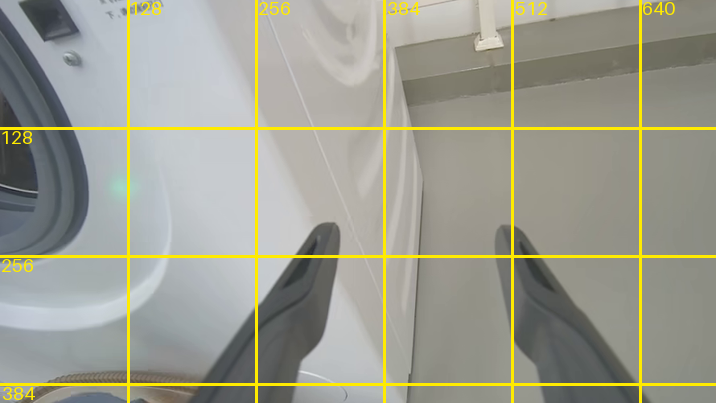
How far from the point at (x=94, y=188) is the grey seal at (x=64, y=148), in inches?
Looks like 1.4 inches.

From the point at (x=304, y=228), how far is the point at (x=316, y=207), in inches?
That's roughly 0.6 inches.

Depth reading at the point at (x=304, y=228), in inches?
It's roughly 9.6 inches from the lens.

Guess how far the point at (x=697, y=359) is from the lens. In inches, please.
Somewhere near 14.7 inches.

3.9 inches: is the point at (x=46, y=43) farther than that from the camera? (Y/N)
Y

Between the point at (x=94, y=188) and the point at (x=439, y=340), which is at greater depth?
The point at (x=439, y=340), it's more distant.

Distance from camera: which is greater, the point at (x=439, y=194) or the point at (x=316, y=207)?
It would be the point at (x=439, y=194).

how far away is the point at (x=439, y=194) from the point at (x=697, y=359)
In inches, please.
16.4 inches

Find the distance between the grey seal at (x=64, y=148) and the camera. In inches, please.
Somewhere near 10.3 inches.

